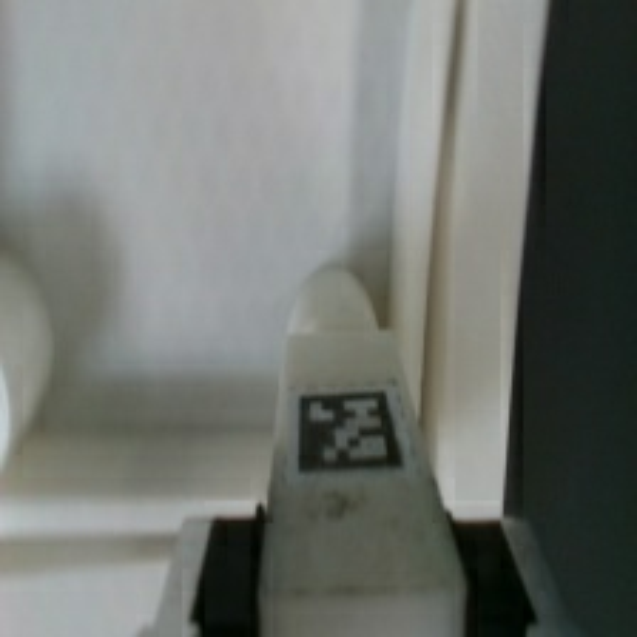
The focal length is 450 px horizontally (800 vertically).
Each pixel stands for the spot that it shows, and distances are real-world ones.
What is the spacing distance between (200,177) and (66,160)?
0.139ft

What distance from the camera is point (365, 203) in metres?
0.151

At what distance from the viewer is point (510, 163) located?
126 mm

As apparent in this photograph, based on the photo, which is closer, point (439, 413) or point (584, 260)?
point (439, 413)

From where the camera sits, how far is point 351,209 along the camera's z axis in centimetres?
15.1

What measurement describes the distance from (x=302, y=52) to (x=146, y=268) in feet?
0.218

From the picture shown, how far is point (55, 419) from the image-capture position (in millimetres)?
161

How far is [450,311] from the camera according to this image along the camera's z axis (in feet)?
0.436

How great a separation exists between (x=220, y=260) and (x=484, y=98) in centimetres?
8.8

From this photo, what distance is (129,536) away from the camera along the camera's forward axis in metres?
0.143

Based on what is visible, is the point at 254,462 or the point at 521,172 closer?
the point at 521,172

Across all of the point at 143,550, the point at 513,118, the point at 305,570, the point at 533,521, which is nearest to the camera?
the point at 305,570

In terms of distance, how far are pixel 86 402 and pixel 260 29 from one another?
0.313 feet

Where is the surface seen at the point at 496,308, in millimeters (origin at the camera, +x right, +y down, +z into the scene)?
(51, -1, 132)

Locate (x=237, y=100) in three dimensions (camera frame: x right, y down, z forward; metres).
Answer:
(-0.027, -0.038, 0.144)

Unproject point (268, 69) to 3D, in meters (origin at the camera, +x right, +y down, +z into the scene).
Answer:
(-0.017, -0.044, 0.143)

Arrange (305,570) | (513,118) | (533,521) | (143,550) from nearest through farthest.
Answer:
(305,570) → (513,118) → (143,550) → (533,521)

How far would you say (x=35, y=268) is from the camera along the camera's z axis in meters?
0.151

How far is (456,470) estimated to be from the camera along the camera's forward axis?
14.1 cm

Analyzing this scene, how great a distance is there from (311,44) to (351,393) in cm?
7.7

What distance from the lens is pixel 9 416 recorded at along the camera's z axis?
0.134 meters

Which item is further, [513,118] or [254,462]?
[254,462]
